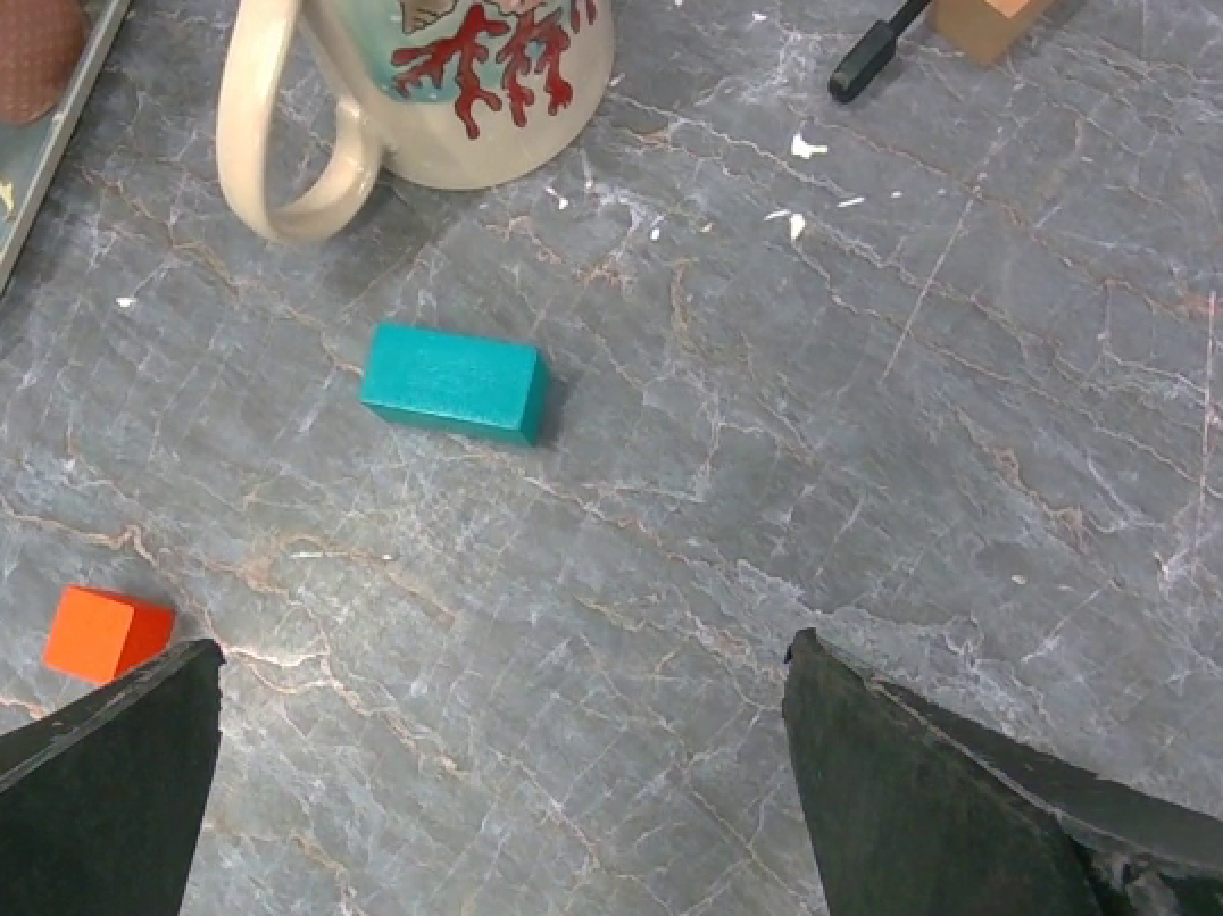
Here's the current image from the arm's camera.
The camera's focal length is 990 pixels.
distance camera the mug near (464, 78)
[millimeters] About 264 millimeters
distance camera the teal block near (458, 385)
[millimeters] About 283 millimeters
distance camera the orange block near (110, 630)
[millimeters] About 294 millimeters
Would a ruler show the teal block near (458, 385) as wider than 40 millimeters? No
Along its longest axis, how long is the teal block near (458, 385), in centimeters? About 5.3 centimeters
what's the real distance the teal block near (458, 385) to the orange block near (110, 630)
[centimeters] About 12.8 centimeters
